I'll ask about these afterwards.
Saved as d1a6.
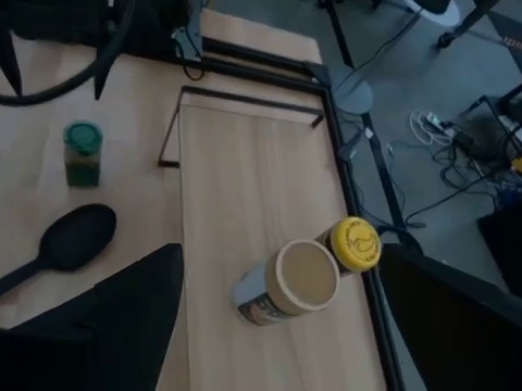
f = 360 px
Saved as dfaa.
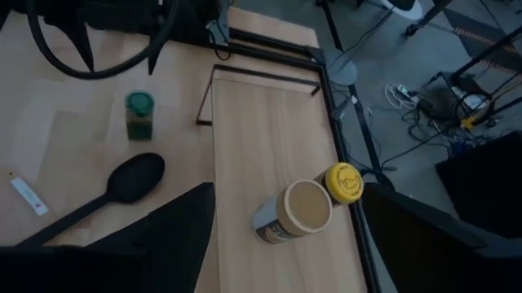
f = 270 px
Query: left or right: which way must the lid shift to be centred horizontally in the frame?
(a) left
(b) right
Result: (a) left
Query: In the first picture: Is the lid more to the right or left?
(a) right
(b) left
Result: (a) right
